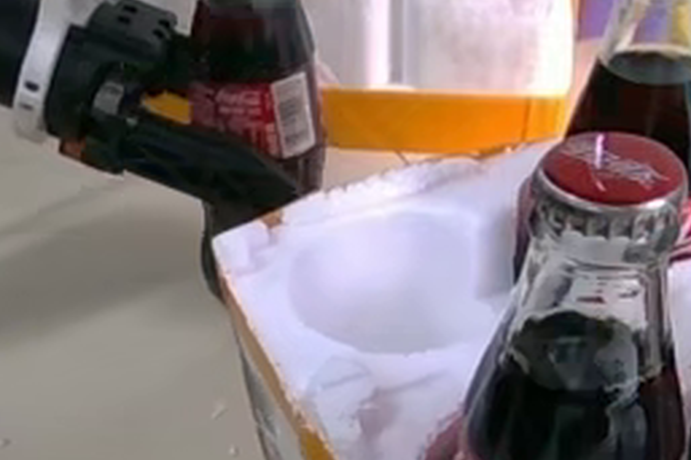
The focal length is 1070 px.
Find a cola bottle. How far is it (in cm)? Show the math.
Pixel: (243, 33)
Edges: (191, 36), (306, 21)
Apparent span = √((306 − 191)² + (36 − 21)²) = 116 px
Physical span ≈ 4.3 cm
Depth = focal length × physical span ÷ apparent span = 1070 × 4.3 ÷ 116 = 39.7 cm
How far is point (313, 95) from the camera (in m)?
0.411
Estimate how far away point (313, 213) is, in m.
0.332
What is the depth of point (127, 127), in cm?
39.8
